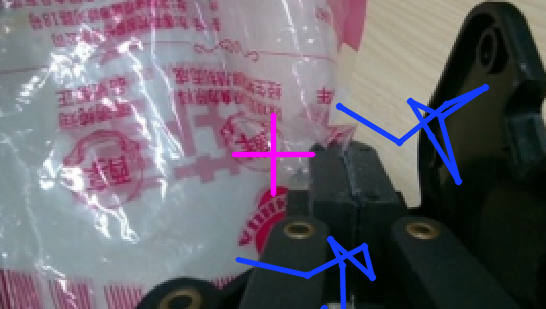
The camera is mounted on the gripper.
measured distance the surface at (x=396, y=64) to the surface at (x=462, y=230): 20.5 cm
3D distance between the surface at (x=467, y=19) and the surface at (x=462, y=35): 0.4 cm
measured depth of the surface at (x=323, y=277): 6.0 cm
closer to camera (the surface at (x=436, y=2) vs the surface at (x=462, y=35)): the surface at (x=462, y=35)
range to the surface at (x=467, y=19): 6.7 cm
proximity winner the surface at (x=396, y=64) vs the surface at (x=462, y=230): the surface at (x=462, y=230)
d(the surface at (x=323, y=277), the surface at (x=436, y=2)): 28.6 cm
